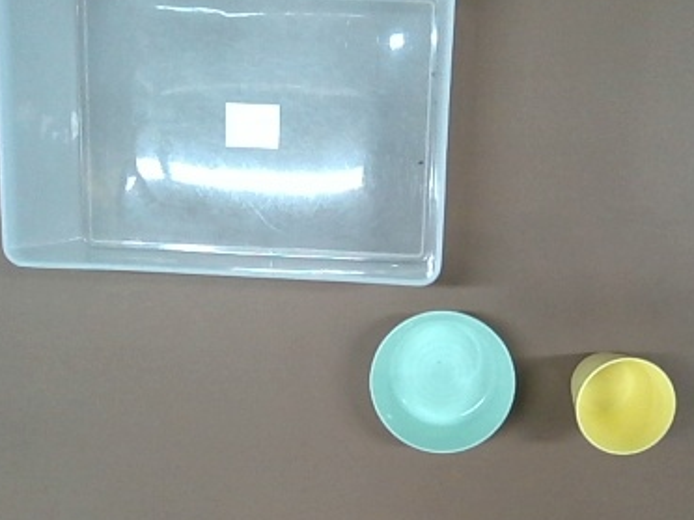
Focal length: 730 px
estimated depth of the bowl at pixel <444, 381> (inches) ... 24.6
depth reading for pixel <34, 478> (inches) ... 26.8
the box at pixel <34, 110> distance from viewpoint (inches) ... 23.6
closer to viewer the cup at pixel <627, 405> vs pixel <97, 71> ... cup at pixel <627, 405>
